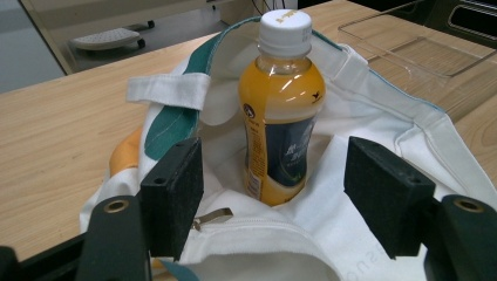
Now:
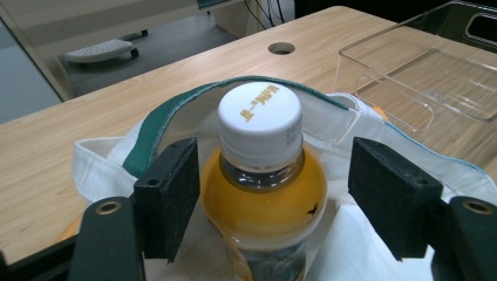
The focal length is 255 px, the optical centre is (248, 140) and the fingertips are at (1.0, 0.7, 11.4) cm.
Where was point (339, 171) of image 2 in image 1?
[334, 107]
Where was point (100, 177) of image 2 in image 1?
[164, 85]
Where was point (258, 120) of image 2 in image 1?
[285, 23]
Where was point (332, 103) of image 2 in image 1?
[331, 44]
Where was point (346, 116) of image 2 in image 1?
[340, 56]
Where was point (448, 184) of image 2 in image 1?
[418, 124]
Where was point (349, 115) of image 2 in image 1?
[343, 55]
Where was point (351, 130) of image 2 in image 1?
[343, 69]
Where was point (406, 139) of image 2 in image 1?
[385, 84]
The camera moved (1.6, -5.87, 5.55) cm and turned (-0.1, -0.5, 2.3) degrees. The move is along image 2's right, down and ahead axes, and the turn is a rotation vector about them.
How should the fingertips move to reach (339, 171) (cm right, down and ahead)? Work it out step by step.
Same point in image 1: (334, 107)
Lens distortion: small
With the camera's turn undone = (334, 107) rotated by (0.1, 0.5, -2.3) degrees = (335, 103)
Disparity in y = 103 − 171 = -68 px
Pixels from centre = 103 − 140 = -37 px
Depth = (focal length × move down − pixels from centre × move ahead) / disparity = (255 × (-5.87) − (-37) × 5.55) / (-68) = (-1496.85 − (-205.35)) / (-68) = -1291.5 / (-68) = 19.0 cm
Right of the camera = (x − centre x) × depth / focal length = (339 − 248) × 19.0 / 255 = 6.8 cm
Down from the camera = (y − centre y) × depth / focal length = (171 − 140) × 19.0 / 255 = 2.3 cm
From the fingertips = (right, down, depth) − fingertips = (6.8, 2.3, 19.0) − (1.0, 0.7, 11.4) = (5.8, 1.6, 7.6) cm
Between the fingers? no
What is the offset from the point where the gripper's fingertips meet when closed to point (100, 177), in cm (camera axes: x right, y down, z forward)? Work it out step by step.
Same point in image 1: (164, 85)
Lens distortion: small
With the camera's turn undone = (164, 85) rotated by (0.1, 0.5, -2.3) degrees = (164, 88)
Disparity in y = 88 − 177 = -89 px
Pixels from centre = 88 − 140 = -52 px
Depth = (focal length × move down − pixels from centre × move ahead) / disparity = (255 × (-5.87) − (-52) × 5.55) / (-89) = (-1496.85 − (-288.6)) / (-89) = -1208.25 / (-89) = 13.6 cm
Right of the camera = (x − centre x) × depth / focal length = (100 − 248) × 13.6 / 255 = -7.9 cm
Down from the camera = (y − centre y) × depth / focal length = (177 − 140) × 13.6 / 255 = 2.0 cm
From the fingertips = (right, down, depth) − fingertips = (-7.9, 2.0, 13.6) − (1.0, 0.7, 11.4) = (-8.9, 1.3, 2.2) cm
Between the fingers? no
